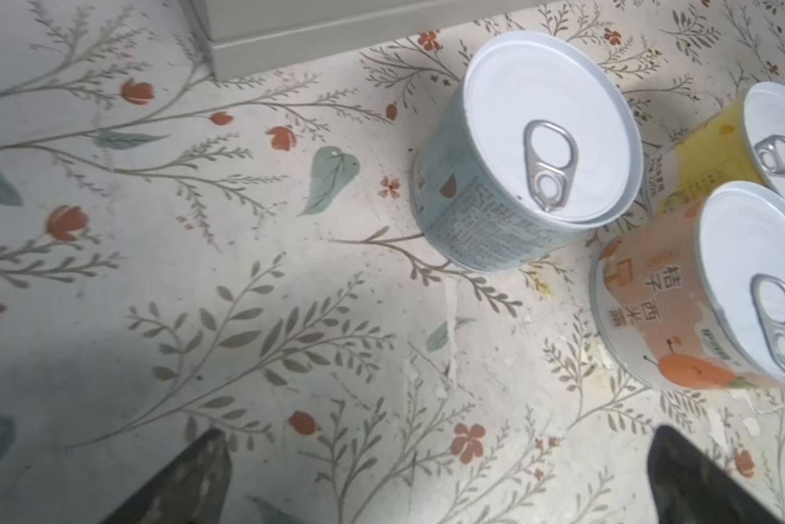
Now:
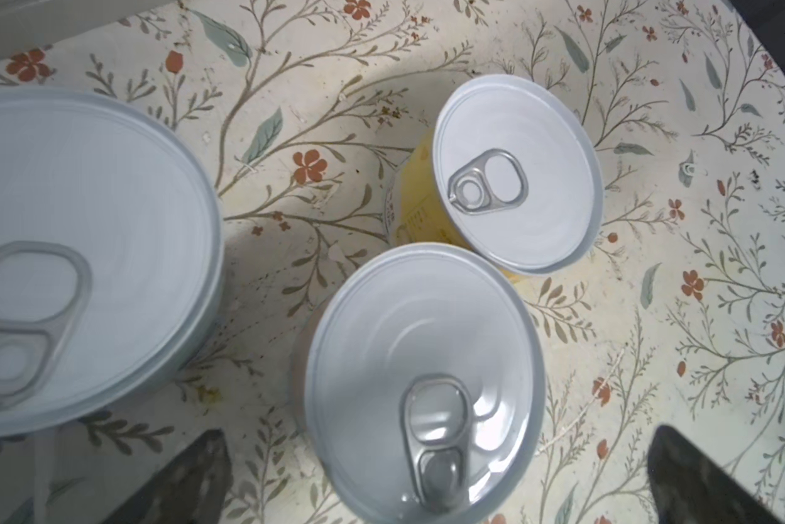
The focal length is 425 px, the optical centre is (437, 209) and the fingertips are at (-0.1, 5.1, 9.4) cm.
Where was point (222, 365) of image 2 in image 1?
[548, 268]
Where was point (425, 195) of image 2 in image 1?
[725, 159]
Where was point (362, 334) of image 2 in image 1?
[720, 232]
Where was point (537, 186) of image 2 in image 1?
out of view
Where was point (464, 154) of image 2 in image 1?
[758, 133]
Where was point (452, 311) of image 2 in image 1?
[770, 237]
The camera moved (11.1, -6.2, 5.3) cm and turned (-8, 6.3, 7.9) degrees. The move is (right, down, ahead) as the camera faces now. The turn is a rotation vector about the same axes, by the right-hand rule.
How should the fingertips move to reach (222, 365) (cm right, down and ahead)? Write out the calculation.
Match in image 1: (548, 268)
Lens distortion: small
Without the rotation = (548, 268) rotated by (8, -6.3, -7.9) degrees = (502, 196)
Disparity in x = 502 - 222 = 280 px
Pixels from centre = 502 - 437 = 65 px
Depth = (focal length * move right - pixels from centre * move ahead) / disparity = (425 * 11.1 - 65 * 5.3) / 280 = (4717.5 - 344.5) / 280 = 4373 / 280 = 15.6 cm
Right of the camera: about -7.9 cm
Down from the camera: about 5.3 cm
Offset = (right, down, depth) - fingertips = (-7.9, 5.3, 15.6) - (-0.1, 5.1, 9.4) = (-7.8, 0.2, 6.2) cm
Would closing now pinch that exact spot? no
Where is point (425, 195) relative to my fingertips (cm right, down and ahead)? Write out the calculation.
Match in image 1: (725, 159)
Lens distortion: small
Without the rotation = (725, 159) rotated by (8, -6.3, -7.9) degrees = (656, 68)
Disparity in x = 656 - 425 = 231 px
Pixels from centre = 656 - 437 = 219 px
Depth = (focal length * move right - pixels from centre * move ahead) / disparity = (425 * 11.1 - 219 * 5.3) / 231 = (4717.5 - 1160.7) / 231 = 3556.8 / 231 = 15.4 cm
Right of the camera = (x - centre x) * depth / focal length = (425 - 437) * 15.4 / 425 = -0.4 cm
Down from the camera = (y - centre y) * depth / focal length = (195 - 209) * 15.4 / 425 = -0.5 cm
Offset = (right, down, depth) - fingertips = (-0.4, -0.5, 15.4) - (-0.1, 5.1, 9.4) = (-0.3, -5.6, 6.0) cm
Would closing now pinch that exact spot? no
